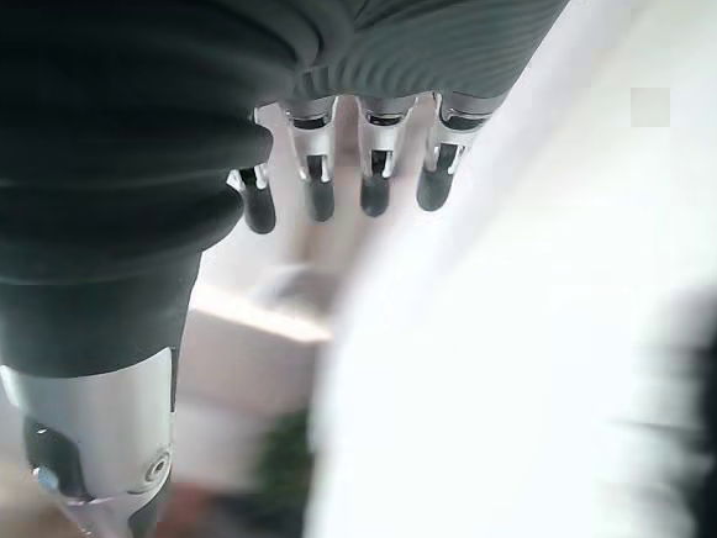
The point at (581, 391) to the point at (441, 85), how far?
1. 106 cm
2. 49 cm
2.
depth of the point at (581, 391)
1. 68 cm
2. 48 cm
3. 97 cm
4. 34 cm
2.
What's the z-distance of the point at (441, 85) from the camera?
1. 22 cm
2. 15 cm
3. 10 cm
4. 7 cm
3.
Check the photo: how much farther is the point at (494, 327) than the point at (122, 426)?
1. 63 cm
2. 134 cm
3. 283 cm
1.
